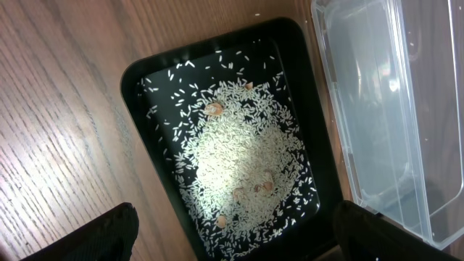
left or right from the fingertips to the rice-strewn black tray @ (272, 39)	right
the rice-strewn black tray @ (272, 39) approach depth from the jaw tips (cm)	22.4
